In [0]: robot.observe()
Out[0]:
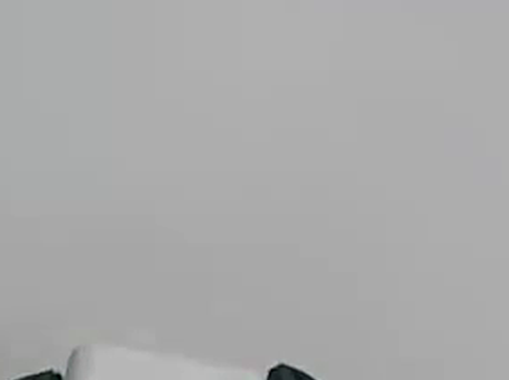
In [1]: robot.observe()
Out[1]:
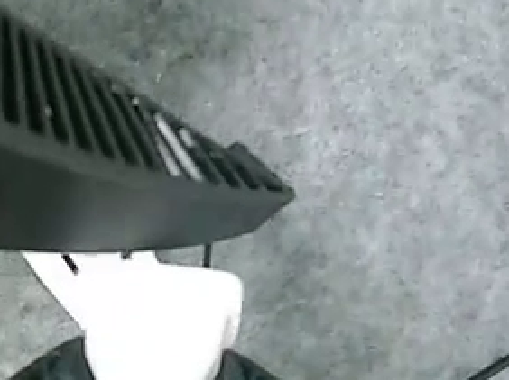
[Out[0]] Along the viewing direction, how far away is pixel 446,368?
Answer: 33.4 cm
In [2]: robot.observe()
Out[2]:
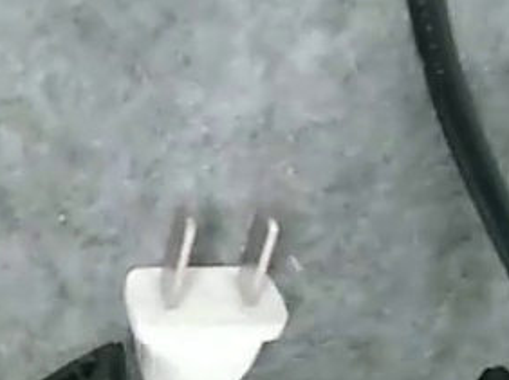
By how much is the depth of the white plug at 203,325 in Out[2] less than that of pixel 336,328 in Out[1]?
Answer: 14.2 cm
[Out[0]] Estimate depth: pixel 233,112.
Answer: 29.7 cm
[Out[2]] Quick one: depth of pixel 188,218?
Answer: 12.9 cm
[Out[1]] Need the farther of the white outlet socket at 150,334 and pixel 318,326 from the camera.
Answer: pixel 318,326
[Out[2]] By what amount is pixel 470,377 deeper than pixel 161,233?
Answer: 2.4 cm
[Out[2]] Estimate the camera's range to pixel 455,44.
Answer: 12.8 cm
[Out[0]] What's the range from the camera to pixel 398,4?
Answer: 29.8 cm
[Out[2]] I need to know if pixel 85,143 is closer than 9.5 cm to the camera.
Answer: no
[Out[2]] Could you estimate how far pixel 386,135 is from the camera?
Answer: 13.1 cm
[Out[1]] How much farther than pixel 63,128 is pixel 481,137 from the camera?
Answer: 17.4 cm
